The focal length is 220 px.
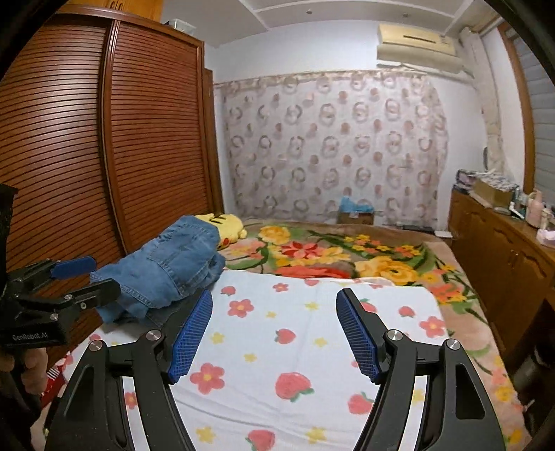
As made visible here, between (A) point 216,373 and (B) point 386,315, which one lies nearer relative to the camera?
(A) point 216,373

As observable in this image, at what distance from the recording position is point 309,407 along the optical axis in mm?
179

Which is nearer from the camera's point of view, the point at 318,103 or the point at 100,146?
the point at 100,146

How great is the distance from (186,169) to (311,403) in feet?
3.43

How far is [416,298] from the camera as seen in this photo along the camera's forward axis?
12.76 inches

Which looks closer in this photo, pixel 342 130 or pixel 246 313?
pixel 246 313

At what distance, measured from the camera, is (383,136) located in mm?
1224

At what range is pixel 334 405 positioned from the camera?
0.581 feet

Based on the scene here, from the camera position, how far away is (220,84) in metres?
1.42

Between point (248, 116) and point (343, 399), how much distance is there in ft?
5.45

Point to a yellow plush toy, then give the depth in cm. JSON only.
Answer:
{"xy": [228, 226], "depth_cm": 96.7}

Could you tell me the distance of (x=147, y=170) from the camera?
29.26 inches

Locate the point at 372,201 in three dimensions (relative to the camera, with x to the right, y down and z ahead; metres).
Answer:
(0.659, -0.173, 1.413)

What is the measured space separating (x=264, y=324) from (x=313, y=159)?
1323 millimetres

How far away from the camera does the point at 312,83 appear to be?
1.24m

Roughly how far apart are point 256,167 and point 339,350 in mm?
1517

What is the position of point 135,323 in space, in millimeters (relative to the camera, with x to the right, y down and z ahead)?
(-240, 163, 286)

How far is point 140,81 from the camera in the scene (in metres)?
0.60
